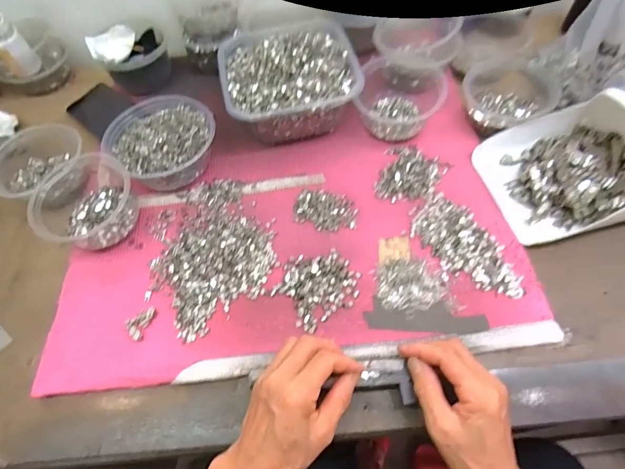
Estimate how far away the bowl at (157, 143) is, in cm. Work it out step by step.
Opposite edges: (101, 140), (213, 140)
True span ≈ 14.7 cm
Span in the image = 213 - 101 = 112 px
Focal length ≈ 390 px
Depth = focal length × true span / span in the image = 390 × 14.7 / 112 = 51.2 cm
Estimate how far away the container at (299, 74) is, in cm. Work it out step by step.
Opposite edges: (222, 96), (361, 69)
True span ≈ 19.7 cm
Span in the image = √((361 - 222)² + (96 - 69)²) = 142 px
Depth = focal length × true span / span in the image = 390 × 19.7 / 142 = 54.1 cm
